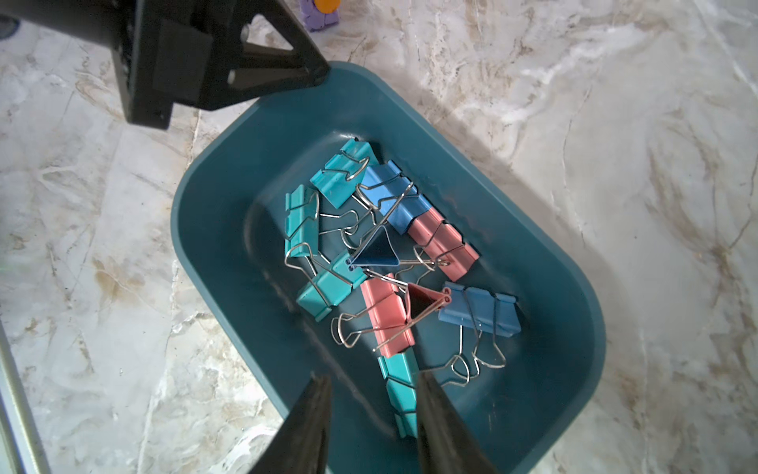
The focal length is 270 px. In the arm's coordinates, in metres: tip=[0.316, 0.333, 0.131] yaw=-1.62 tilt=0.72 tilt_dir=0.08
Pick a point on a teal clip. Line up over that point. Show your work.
Teal clip: at (399, 386)
Spot straight below the gripper: (389, 347)
Error right in the picture ~ 0.007 m
Error up in the picture ~ -0.024 m
Picture right, in the arm's axes = (cos(yaw), sin(yaw)) = (cos(-1.62), sin(-1.62)) = (-0.049, -0.999)
Picture up, in the arm's axes = (-sin(yaw), cos(yaw)) = (0.999, -0.049)
Move = error right * picture right + error up * picture up = 0.007 * (-0.049, -0.999) + (-0.024) * (0.999, -0.049) = (-0.024, -0.006) m
New position = tip + move = (0.316, 0.333) + (-0.024, -0.006) = (0.292, 0.327) m
Length of the move = sqrt((-0.024)**2 + (-0.006)**2) = 0.025 m
Already lined up (within 0.02 m)? 0.025 >= 0.02, so no
